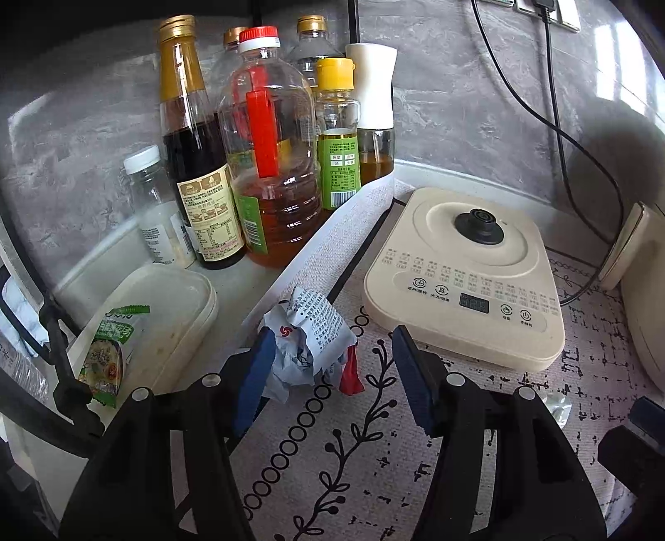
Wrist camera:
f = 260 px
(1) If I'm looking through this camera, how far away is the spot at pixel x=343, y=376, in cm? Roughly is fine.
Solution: 14 cm
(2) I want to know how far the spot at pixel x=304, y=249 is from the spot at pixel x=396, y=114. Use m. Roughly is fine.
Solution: 0.23 m
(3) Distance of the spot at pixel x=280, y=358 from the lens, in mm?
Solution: 124 mm
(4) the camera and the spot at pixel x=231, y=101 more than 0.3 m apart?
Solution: no
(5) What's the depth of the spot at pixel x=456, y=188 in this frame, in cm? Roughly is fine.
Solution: 30 cm
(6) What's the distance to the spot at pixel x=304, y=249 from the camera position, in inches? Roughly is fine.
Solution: 8 in
